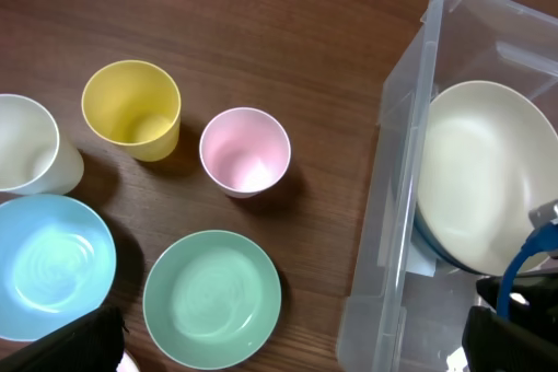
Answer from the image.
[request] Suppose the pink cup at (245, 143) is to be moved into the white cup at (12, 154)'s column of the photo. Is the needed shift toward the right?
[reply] No.
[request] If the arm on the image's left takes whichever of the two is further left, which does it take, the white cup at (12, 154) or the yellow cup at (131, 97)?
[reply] The white cup.
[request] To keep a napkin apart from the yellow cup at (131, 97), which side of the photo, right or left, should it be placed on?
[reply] Right.
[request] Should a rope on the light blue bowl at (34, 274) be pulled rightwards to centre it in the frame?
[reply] Yes.
